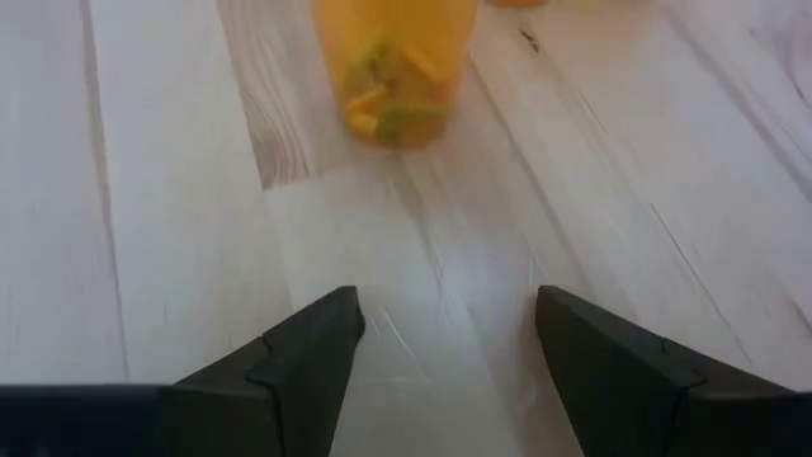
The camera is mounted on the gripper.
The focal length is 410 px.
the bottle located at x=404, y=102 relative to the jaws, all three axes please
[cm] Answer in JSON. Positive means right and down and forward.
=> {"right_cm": -1.1, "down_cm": -4.9, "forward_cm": 1.9}
